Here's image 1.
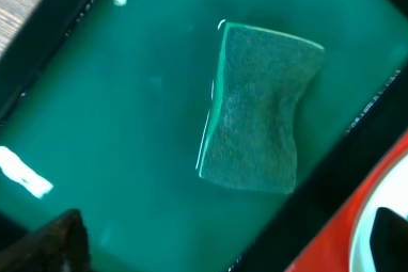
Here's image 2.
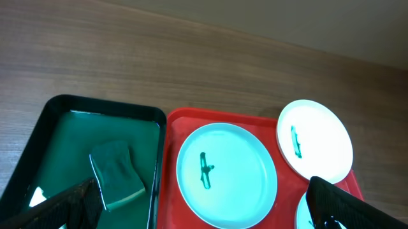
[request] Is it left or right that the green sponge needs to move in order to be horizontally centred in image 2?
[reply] Right.
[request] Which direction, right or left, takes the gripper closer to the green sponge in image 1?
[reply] Right.
